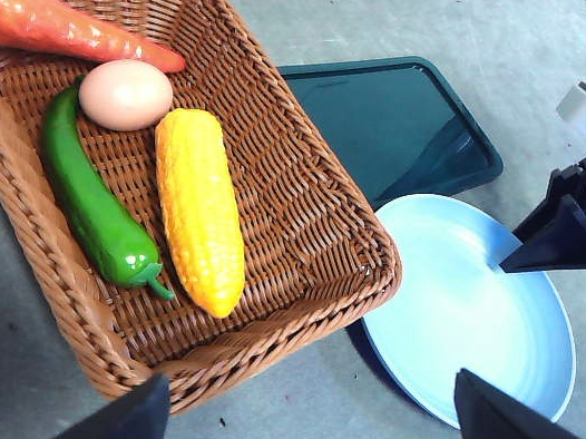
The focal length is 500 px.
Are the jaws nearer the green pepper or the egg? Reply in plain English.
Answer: Between the green pepper and the egg, the end effector is closest to the green pepper.
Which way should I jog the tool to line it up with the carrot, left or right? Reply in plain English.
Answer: In this image, the carrot sits on the gripper's left.
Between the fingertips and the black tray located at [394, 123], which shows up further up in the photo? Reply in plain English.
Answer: In the photo, the black tray located at [394, 123] appears further up.
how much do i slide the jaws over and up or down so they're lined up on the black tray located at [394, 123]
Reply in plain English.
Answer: To line the gripper up with the black tray, it should move 7.8 cm to the right and 2.7 cm up.
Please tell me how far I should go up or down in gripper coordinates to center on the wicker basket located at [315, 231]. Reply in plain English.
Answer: The up/down offset of the wicker basket located at [315, 231] from the tool axis, in the tool frame, is 3.0 cm down.
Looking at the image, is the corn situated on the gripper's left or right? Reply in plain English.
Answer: Measured against the claw, the corn lies left.
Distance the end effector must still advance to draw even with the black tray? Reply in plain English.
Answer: The axial distance from the jaws to the black tray is 40.6 cm.
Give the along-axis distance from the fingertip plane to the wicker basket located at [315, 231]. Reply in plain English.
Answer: Along the tool axis, the wicker basket sits beyond the tool tip by 22.8 cm.
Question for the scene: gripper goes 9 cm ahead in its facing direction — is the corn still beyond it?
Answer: yes
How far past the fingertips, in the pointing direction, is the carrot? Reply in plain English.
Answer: Counting only the direction the gripper points, the carrot is ahead of the jaw tips by 23.9 cm.
